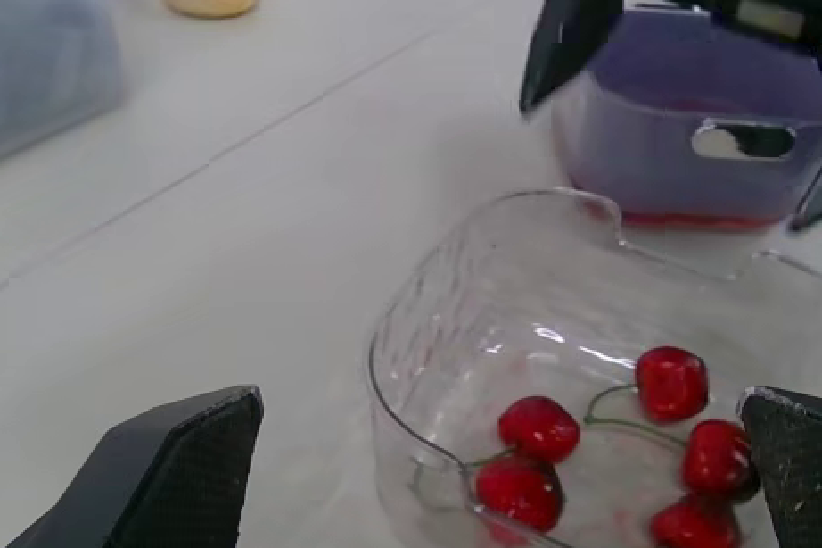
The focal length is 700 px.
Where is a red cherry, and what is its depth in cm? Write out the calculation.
Location: (673, 384)
Endpoints: (671, 347), (671, 420)
Apparent size = 420 - 347 = 73 px
Actual size: about 3.1 cm
Depth = focal length * actual size / apparent size = 700 * 3.1 / 73 = 29.7 cm
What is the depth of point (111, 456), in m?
0.07
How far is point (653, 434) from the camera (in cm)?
30.0
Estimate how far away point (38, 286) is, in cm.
33.7
